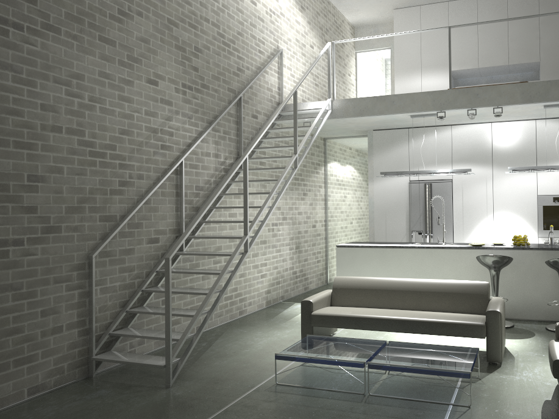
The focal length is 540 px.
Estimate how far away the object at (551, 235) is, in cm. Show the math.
Edges: (550, 224), (551, 245)
Actual size ≈ 29.6 cm
Size in pixels = √((551 − 550)² + (245 − 224)²) = 21 px
Depth = focal length × actual size ÷ size in pixels = 540 × 29.6 ÷ 21 = 761.1 cm
